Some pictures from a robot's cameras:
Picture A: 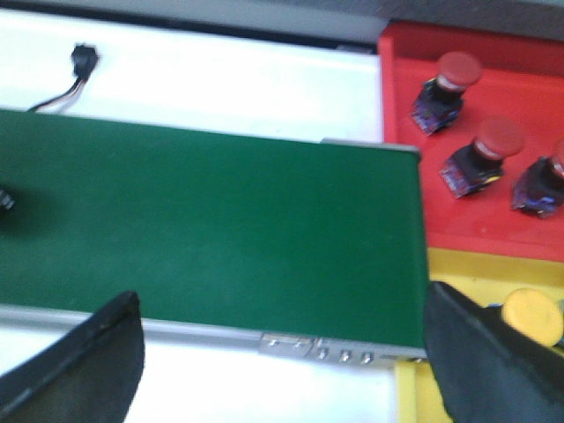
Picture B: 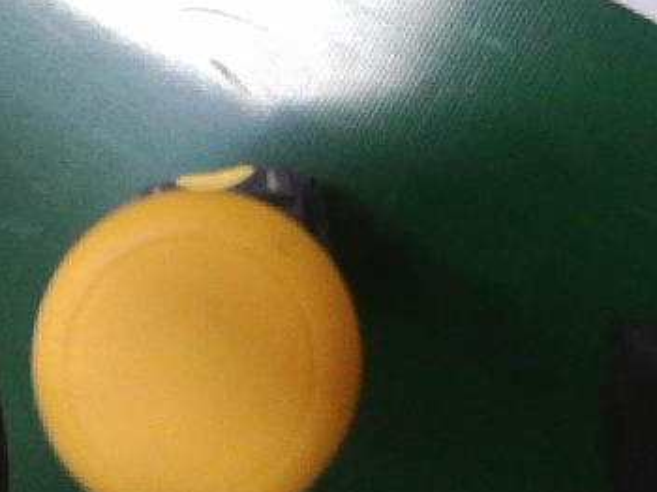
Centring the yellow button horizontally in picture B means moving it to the right.
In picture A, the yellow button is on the right.
